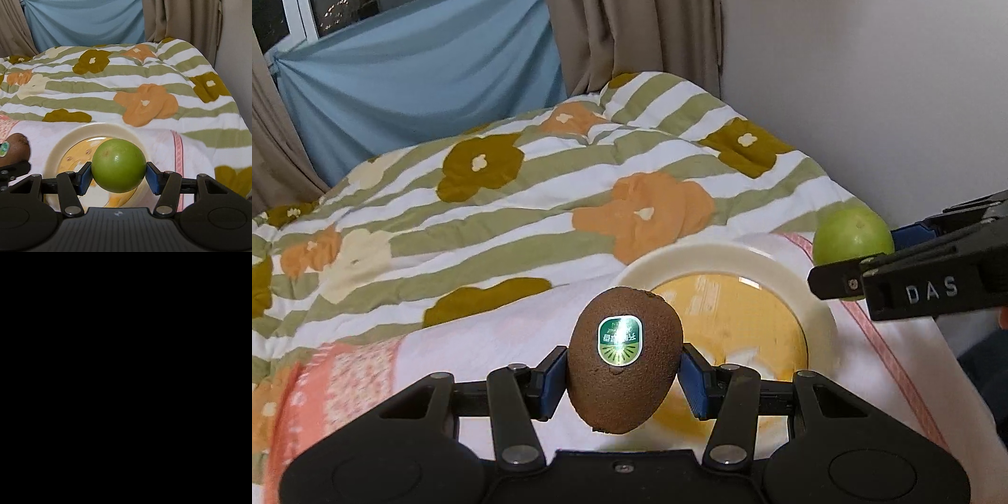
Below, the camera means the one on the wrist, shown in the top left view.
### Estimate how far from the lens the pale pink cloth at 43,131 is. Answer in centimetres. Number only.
37.2

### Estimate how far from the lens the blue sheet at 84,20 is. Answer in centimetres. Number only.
116.4

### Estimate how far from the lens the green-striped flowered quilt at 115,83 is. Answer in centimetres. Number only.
75.6

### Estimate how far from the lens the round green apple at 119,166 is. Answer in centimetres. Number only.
11.3

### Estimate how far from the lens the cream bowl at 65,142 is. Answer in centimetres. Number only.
31.3

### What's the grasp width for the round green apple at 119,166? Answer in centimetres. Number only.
4.5

